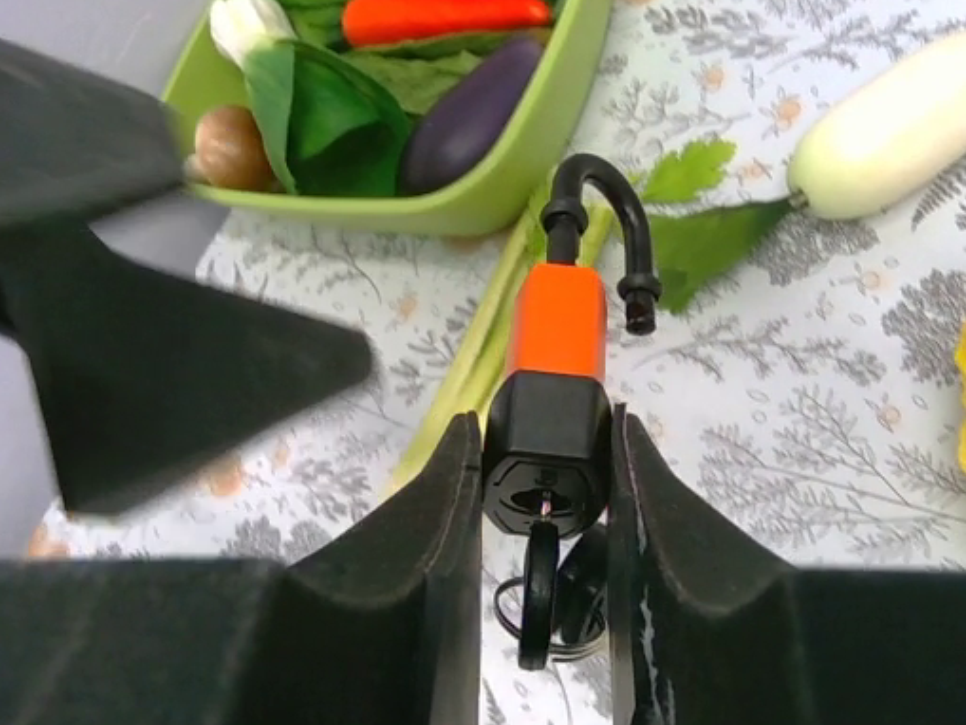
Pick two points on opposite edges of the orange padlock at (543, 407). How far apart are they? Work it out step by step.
Physical size ~ 2.1 cm
Endpoints: (496, 395), (612, 426)
Size in the image = sqrt((612 - 496)**2 + (426 - 395)**2) = 120 px
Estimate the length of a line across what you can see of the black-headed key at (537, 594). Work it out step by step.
Physical size ~ 2.5 cm
Endpoints: (531, 669), (545, 520)
Size in the image = sqrt((545 - 531)**2 + (669 - 520)**2) = 150 px
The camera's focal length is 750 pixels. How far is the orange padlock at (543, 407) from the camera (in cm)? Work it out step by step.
Distance from the camera = focal length * physical size / size in the image = 750 * 2.1 / 120 = 13.1 cm
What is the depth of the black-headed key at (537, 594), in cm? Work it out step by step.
Distance from the camera = focal length * physical size / size in the image = 750 * 2.5 / 150 = 12.5 cm
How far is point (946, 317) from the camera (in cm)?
36.0
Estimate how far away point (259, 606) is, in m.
0.04
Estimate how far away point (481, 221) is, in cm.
45.8
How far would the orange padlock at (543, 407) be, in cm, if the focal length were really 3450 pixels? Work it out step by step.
Distance from the camera = focal length * physical size / size in the image = 3450 * 2.1 / 120 = 60.4 cm
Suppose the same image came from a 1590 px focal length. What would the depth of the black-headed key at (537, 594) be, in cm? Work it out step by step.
Distance from the camera = focal length * physical size / size in the image = 1590 * 2.5 / 150 = 26.5 cm
